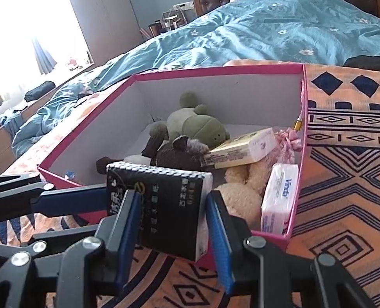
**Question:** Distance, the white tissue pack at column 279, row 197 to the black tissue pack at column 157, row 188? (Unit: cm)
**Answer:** 11.0 cm

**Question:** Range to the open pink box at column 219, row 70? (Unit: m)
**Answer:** 0.328 m

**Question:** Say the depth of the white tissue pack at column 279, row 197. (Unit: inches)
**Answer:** 7.3 in

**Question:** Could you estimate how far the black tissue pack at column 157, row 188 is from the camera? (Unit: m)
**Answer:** 0.122 m

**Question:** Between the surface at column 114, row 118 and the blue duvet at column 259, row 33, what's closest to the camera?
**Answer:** the surface at column 114, row 118

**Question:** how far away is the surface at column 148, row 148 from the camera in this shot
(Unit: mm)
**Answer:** 301 mm

